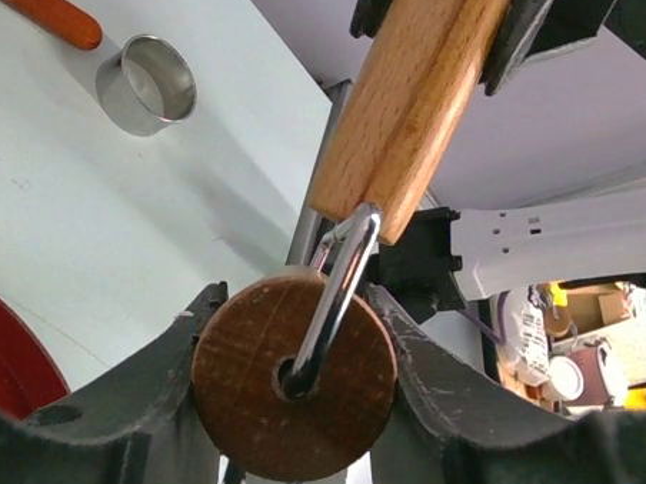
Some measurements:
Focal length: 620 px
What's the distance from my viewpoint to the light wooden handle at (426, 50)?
Depth: 5 inches.

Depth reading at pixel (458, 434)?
Estimated at 3 inches.

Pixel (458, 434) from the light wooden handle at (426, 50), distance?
~4 inches

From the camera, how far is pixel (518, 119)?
The camera is 31 inches from pixel (518, 119).

